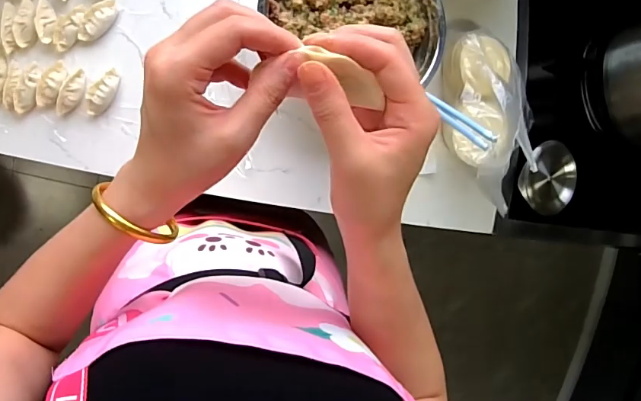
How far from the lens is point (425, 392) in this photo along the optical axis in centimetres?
36.9

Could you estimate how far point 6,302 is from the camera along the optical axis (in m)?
0.30

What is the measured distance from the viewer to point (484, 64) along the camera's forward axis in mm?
553

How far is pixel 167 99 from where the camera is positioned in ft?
0.71

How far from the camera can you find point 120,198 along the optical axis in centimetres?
26.1

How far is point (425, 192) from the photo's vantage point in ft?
2.16

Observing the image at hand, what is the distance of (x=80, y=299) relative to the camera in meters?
0.30

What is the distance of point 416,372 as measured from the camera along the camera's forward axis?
35.9cm

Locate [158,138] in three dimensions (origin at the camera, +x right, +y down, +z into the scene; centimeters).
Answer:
(-8.5, -3.2, 23.3)

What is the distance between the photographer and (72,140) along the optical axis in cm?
54.9
